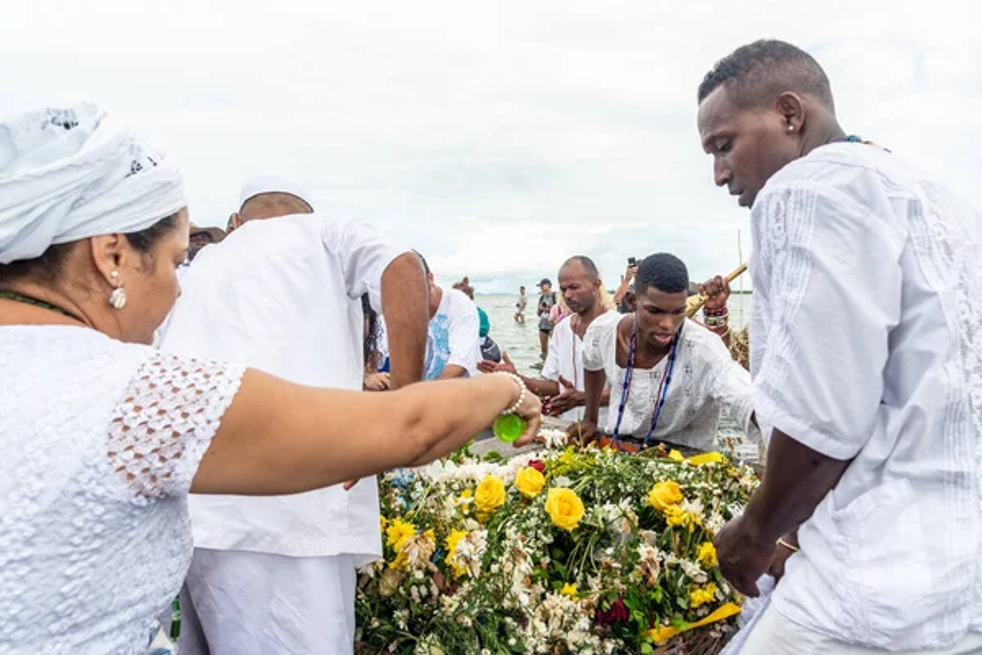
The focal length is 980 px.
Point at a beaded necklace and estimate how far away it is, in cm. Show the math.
Pixel: (660, 385)
Edge pixels: (622, 451), (680, 328)
Apparent size = √((680 − 622)² + (451 − 328)²) = 136 px
True size ≈ 38.0 cm
Depth = focal length × true size / apparent size = 980 × 38.0 / 136 = 273.8 cm
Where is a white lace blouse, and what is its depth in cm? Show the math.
Pixel: (684, 392)
Edge pixels: (583, 361), (752, 410)
Apparent size = √((752 − 583)² + (410 − 361)²) = 176 px
True size ≈ 49.6 cm
Depth = focal length × true size / apparent size = 980 × 49.6 / 176 = 276.2 cm
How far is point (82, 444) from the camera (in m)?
1.323
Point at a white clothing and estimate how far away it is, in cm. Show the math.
Pixel: (878, 390)
Edge pixels: (848, 144), (902, 645)
Apparent size = √((902 − 848)² + (645 − 144)²) = 504 px
True size ≈ 76.1 cm
Depth = focal length × true size / apparent size = 980 × 76.1 / 504 = 148.0 cm
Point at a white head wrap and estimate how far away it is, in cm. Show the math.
Pixel: (272, 189)
Edge pixels: (243, 187), (310, 192)
Apparent size = √((310 − 243)² + (192 − 187)²) = 67 px
True size ≈ 15.7 cm
Depth = focal length × true size / apparent size = 980 × 15.7 / 67 = 229.6 cm
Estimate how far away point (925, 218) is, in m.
1.483
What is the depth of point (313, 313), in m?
2.008
